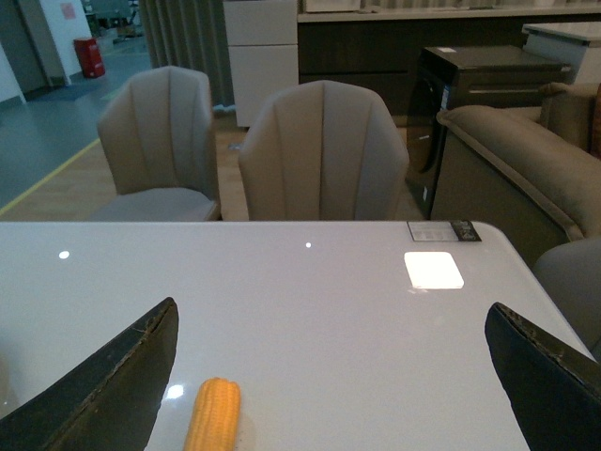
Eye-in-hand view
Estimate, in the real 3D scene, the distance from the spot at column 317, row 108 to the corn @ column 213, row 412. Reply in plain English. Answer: The straight-line distance between the spot at column 317, row 108 and the corn @ column 213, row 412 is 32.3 inches.
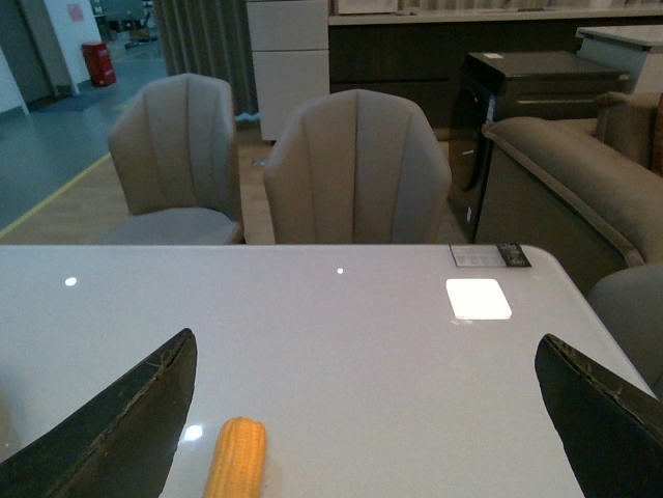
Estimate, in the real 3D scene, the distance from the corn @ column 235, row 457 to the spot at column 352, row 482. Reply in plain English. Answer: The straight-line distance between the corn @ column 235, row 457 and the spot at column 352, row 482 is 4.9 inches.
